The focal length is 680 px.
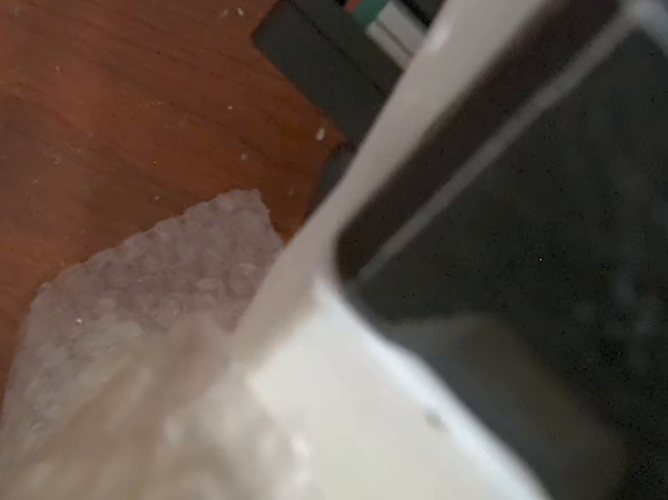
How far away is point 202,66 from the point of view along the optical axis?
0.187 metres

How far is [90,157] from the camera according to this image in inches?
7.13

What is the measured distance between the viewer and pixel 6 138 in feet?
0.574

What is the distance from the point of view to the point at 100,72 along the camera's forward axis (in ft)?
0.589

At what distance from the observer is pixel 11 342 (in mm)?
180

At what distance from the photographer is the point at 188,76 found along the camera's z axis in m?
0.186

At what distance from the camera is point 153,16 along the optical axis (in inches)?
7.16
